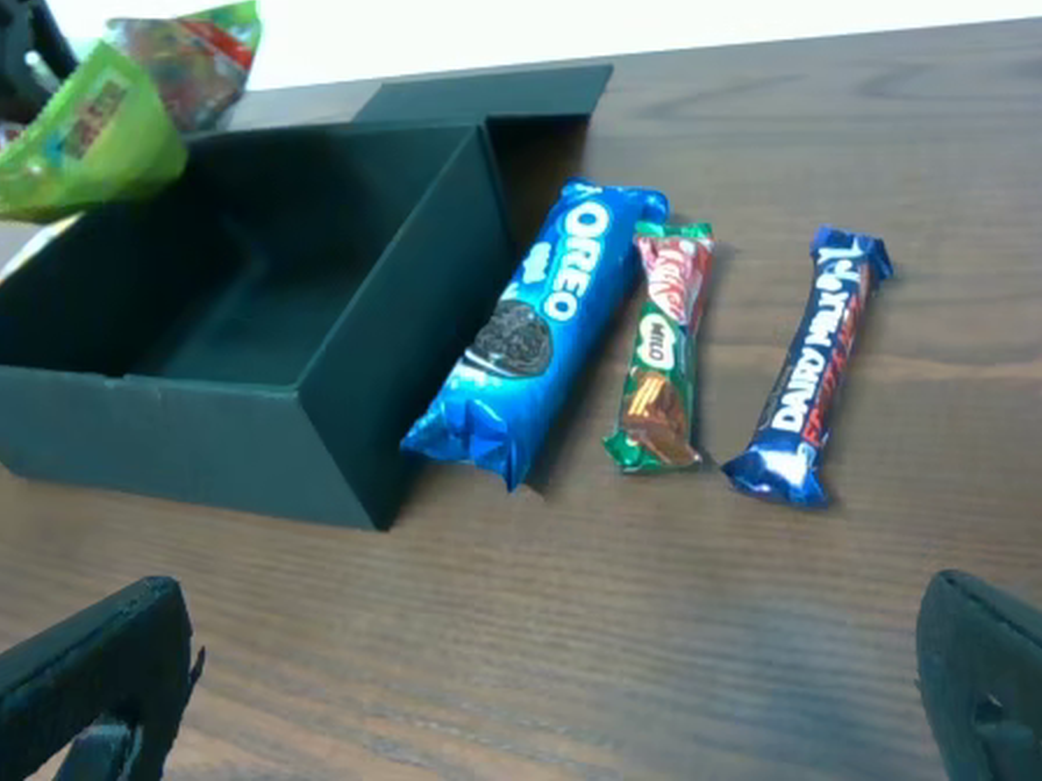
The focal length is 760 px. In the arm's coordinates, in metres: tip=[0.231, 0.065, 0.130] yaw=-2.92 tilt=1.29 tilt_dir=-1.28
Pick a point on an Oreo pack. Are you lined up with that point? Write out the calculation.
Oreo pack: at (484, 421)
Where the gripper would land, going straight down: below the image
Offset right in the image: about -0.046 m
Offset up in the image: about 0.142 m
Image right, in the arm's axes = (cos(yaw), sin(yaw)) = (cos(-2.92), sin(-2.92)) = (-0.976, -0.220)
Image up, in the arm's axes = (-sin(yaw), cos(yaw)) = (0.220, -0.976)
Move = offset right * image right + offset up * image up = -0.046 * (-0.976, -0.220) + 0.142 * (0.220, -0.976) = (0.076, -0.128) m
Target = tip + move = (0.231, 0.065) + (0.076, -0.128) = (0.307, -0.063) m
Length of the move = sqrt(0.076^2 + (-0.128)^2) = 0.149 m
Lined up (within 0.02 m)? 0.149 >= 0.02, so no
